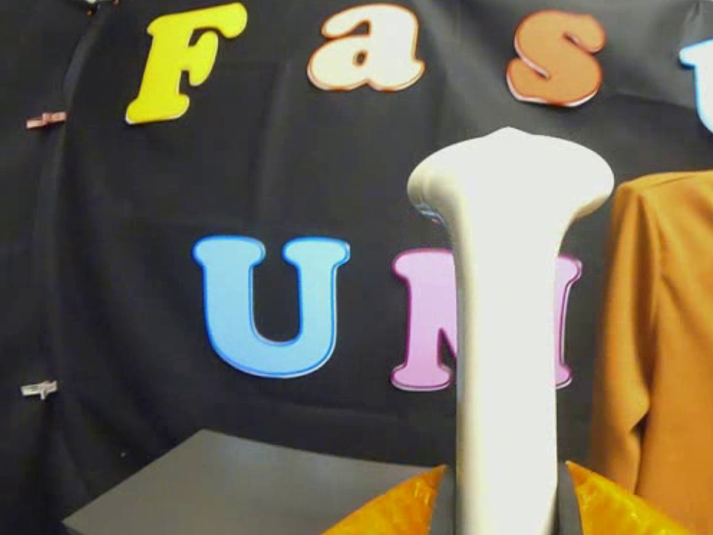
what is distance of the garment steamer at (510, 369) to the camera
12.7cm.
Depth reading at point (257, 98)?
87.7cm.
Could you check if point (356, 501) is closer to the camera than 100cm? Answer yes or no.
Yes.
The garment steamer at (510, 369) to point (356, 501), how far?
42.7cm.
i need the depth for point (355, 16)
85.0cm.
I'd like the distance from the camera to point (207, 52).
87.6cm.
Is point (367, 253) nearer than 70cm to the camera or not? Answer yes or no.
No.
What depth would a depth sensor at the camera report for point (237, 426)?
93.3cm.
